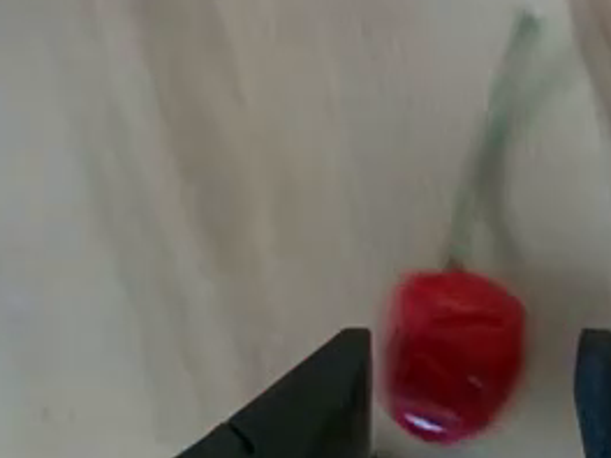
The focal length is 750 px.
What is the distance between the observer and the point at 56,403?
0.15 m

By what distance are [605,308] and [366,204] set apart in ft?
0.15

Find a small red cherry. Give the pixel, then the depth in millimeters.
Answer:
[452, 352], 116 millimeters

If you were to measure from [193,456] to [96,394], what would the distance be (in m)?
0.09

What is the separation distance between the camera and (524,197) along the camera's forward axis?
0.13m

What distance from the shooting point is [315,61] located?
137 millimetres

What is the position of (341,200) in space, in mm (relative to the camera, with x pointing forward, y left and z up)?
(137, -7, 5)

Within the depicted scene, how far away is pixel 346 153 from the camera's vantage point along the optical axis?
13.7 cm

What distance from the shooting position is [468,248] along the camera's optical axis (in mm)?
131

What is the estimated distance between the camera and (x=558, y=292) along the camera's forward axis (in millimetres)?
127

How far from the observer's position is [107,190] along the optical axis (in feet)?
0.48

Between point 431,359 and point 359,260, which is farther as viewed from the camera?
point 359,260

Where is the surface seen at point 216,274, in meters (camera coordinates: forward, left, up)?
(0.144, 0.016, -0.008)

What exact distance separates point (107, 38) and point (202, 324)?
5.6 cm

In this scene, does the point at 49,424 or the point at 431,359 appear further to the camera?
the point at 49,424

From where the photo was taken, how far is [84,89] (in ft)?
0.48

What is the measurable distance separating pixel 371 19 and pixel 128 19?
45 millimetres
